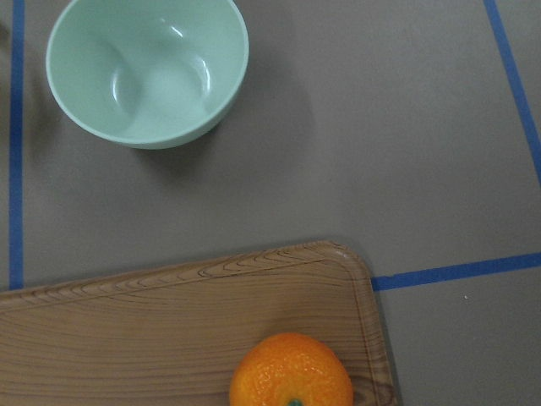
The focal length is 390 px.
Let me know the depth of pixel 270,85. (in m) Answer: 0.319
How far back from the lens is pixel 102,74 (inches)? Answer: 11.8
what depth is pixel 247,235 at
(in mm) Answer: 290
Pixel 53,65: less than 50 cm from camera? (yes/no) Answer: yes
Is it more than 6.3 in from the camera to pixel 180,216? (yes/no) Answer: yes
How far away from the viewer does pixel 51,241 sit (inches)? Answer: 11.4
